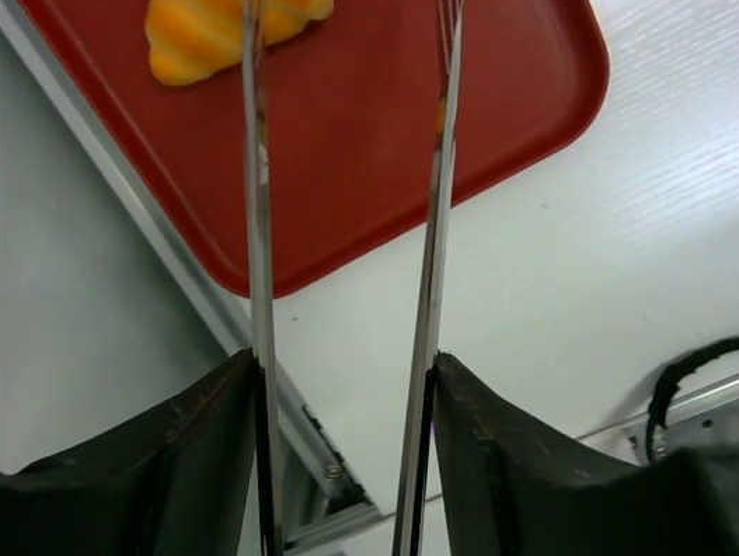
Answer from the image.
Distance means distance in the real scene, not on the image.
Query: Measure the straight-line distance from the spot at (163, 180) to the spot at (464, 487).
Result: My estimate is 0.238 metres.
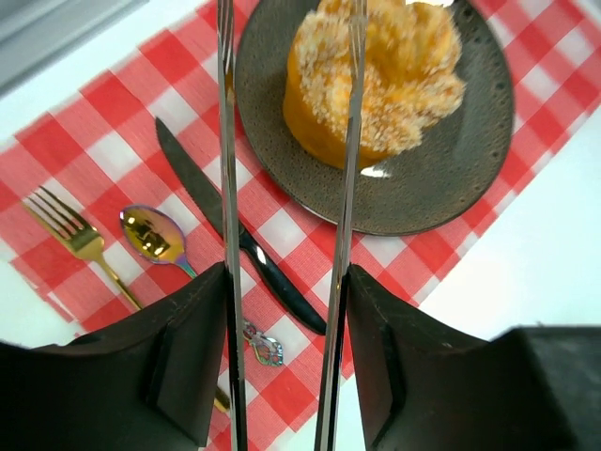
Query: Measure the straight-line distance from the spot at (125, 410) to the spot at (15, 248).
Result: My estimate is 0.262 metres.
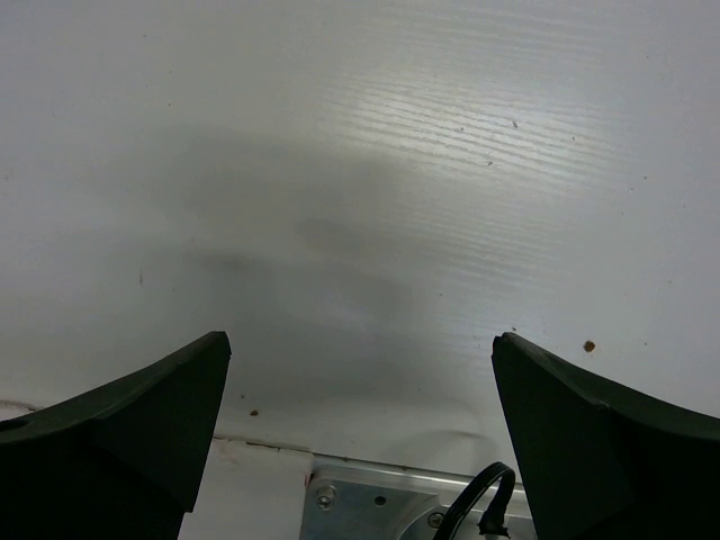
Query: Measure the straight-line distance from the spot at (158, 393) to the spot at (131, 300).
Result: My estimate is 0.148 metres.
